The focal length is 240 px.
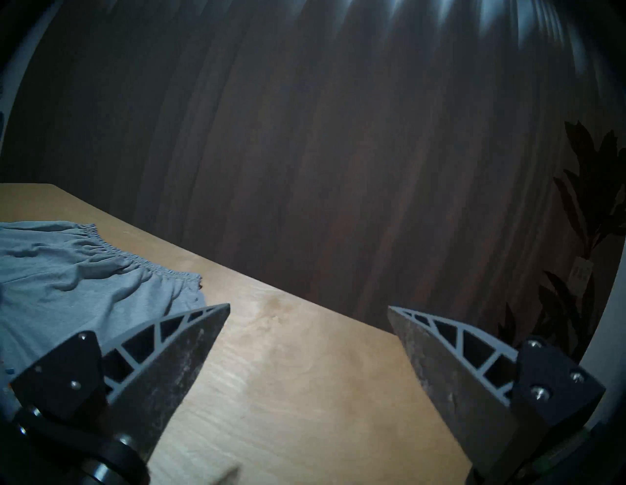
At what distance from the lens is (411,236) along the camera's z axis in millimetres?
966

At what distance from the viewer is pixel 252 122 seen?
3.580 feet

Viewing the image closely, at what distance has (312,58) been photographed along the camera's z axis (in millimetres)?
1011

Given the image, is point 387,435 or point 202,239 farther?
point 202,239

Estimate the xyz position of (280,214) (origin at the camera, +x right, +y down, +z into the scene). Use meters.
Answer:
(-0.137, -0.128, 1.112)

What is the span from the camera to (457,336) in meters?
0.07

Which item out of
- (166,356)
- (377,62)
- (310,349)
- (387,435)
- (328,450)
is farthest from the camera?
(377,62)

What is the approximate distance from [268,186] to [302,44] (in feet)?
2.30

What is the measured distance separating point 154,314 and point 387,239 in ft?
2.97

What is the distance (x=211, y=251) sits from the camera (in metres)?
1.20

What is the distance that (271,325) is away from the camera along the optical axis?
328 mm

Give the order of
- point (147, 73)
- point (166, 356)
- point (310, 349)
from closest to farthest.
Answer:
point (166, 356)
point (310, 349)
point (147, 73)

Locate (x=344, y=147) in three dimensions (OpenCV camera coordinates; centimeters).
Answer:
(15.1, -40.9, 101.1)

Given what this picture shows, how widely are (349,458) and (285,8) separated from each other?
160.6 centimetres

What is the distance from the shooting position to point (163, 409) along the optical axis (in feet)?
0.20

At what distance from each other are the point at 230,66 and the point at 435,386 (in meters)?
1.43

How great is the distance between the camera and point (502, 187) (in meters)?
0.85

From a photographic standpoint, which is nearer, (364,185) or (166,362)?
(166,362)

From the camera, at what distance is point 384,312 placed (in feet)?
3.39

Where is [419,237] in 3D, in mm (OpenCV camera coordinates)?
(455, -18, 957)

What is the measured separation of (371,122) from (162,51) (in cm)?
126.9

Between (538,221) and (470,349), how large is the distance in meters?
1.18

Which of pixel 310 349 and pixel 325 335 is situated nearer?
pixel 310 349
